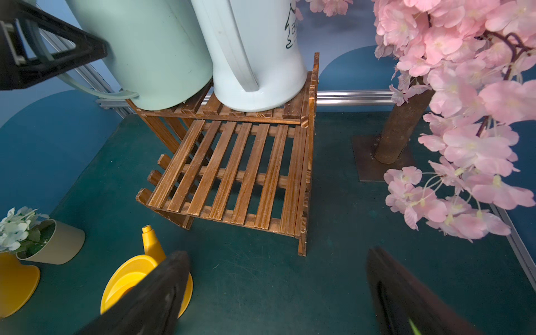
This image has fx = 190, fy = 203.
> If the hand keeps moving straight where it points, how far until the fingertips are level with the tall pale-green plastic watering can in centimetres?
About 19.3 cm
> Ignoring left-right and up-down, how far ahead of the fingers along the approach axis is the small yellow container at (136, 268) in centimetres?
About 14.6 cm
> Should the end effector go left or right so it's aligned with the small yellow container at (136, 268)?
Left
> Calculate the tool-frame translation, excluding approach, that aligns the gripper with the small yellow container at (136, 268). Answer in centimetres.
Left: 23.2 cm, down: 21.2 cm
